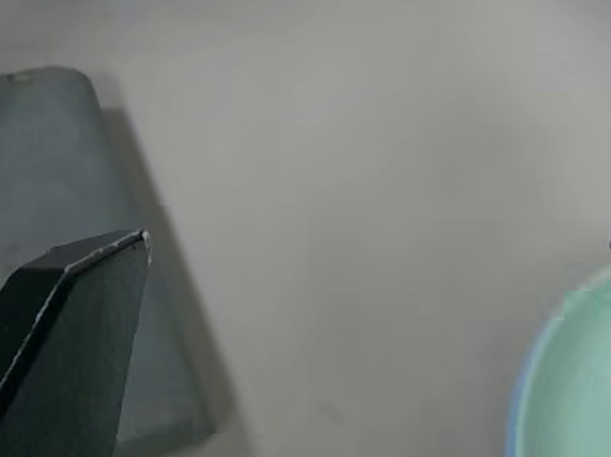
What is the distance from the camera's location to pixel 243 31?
12.57 inches

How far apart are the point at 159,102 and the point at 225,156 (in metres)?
0.039

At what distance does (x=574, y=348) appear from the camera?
237mm

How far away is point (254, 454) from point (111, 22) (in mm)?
199

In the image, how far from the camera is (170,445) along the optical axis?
21.4 cm

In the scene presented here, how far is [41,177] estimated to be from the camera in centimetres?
24.9

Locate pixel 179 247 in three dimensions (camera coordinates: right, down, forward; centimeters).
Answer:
(-4.5, 0.6, 25.2)

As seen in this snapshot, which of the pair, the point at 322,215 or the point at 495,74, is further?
the point at 495,74

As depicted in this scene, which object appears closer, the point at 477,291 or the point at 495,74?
the point at 477,291

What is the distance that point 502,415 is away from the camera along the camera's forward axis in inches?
9.31

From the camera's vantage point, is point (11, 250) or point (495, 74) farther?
point (495, 74)

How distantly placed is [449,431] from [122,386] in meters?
0.159

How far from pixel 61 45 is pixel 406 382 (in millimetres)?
201

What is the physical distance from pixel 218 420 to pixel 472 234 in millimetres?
119

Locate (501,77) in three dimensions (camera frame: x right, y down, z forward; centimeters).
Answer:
(9.2, -7.1, 32.7)

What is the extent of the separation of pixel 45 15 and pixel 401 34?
0.165 meters

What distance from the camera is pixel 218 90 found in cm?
29.6

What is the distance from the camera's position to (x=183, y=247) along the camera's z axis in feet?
0.828

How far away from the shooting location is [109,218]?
0.244m

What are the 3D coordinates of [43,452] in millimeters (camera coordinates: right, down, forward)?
(-26, 22, 71)

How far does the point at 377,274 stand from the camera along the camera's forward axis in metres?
0.259
